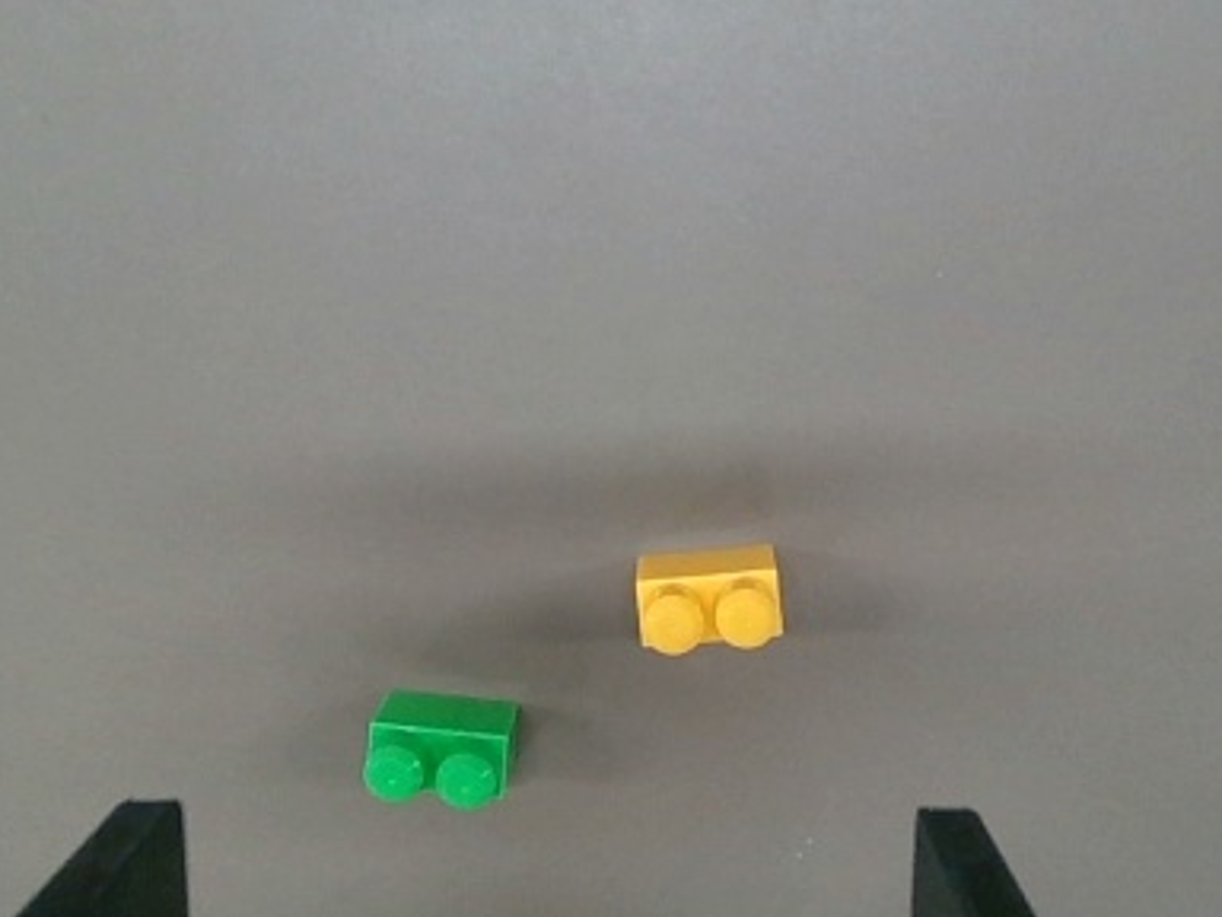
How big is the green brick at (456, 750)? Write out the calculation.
Physical span ≈ 6.3 cm
Opposite edges: (369, 743), (515, 756)
Span in the image = √((515 − 369)² + (756 − 743)²) = 147 px
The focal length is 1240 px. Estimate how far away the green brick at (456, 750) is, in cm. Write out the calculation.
Depth = focal length × physical span / span in the image = 1240 × 6.3 / 147 = 53.1 cm
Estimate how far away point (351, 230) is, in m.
0.55
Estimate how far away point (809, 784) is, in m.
0.59
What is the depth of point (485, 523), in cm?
56.9
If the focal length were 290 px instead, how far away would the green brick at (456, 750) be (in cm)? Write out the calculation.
Depth = focal length × physical span / span in the image = 290 × 6.3 / 147 = 12.4 cm
